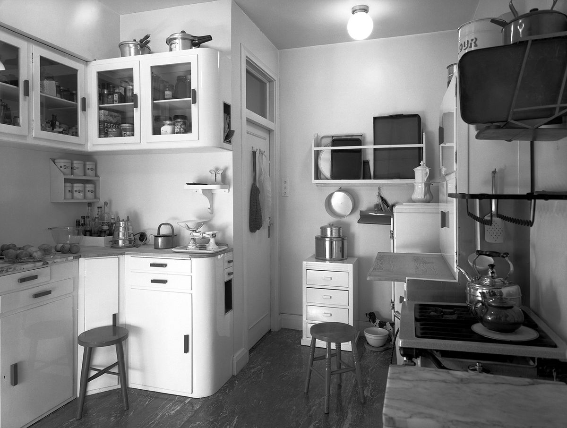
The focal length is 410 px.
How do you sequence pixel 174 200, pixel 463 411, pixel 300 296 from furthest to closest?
pixel 300 296 → pixel 174 200 → pixel 463 411

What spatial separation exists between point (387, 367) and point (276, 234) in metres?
1.57

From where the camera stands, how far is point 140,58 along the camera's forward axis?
293 centimetres

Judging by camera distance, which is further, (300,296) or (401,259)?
(300,296)

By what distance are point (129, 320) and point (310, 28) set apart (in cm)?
275

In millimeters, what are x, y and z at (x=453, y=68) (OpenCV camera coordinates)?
(998, -857, 2438)

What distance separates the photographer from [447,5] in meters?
3.15

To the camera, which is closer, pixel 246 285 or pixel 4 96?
pixel 4 96

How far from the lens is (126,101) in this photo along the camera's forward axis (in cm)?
301

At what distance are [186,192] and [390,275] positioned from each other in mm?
1752

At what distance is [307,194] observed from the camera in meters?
4.06

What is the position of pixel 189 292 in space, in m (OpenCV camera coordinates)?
(-0.62, 0.52, 2.72)

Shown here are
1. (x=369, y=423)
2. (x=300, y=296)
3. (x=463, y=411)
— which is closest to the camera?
(x=463, y=411)

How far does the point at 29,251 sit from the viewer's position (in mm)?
2518

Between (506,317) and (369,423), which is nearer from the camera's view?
(506,317)

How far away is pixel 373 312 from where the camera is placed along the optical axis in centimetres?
386

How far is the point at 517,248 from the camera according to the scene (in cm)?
189

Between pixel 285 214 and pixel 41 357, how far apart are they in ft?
7.79

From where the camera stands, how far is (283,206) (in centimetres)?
414

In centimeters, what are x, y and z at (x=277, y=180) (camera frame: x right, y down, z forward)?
(-6, -33, 407)

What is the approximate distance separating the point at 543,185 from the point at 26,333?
271 cm

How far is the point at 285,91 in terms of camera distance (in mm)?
4098

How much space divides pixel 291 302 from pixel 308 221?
2.73ft
